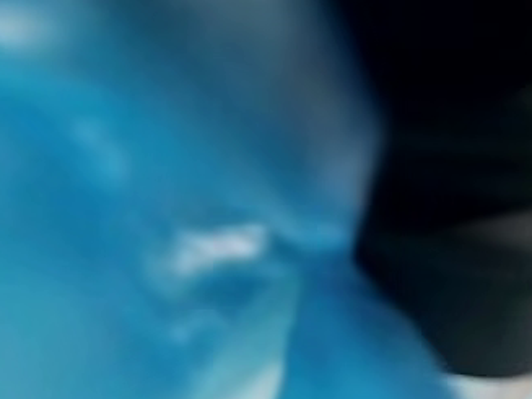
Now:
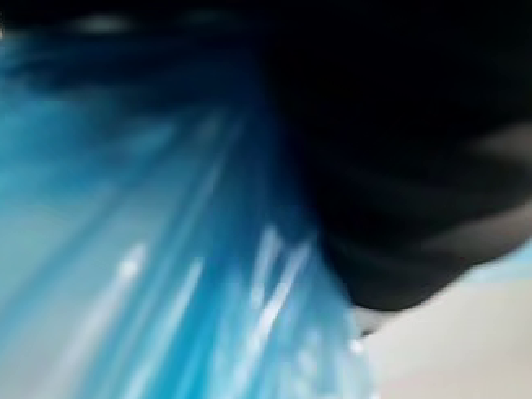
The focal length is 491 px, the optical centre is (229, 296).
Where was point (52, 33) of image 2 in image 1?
moved
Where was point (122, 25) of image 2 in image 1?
moved
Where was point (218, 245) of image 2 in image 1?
moved
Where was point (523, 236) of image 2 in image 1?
moved
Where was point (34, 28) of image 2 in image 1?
moved
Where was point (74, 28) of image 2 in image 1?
moved
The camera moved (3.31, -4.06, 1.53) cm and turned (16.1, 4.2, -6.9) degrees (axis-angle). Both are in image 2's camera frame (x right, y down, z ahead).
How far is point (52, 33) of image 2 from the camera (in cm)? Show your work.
Match in image 1: it moved, so can't triangulate
Estimated depth ≈ 9.1 cm
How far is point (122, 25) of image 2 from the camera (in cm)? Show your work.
Match in image 1: it moved, so can't triangulate
Estimated depth ≈ 8.4 cm
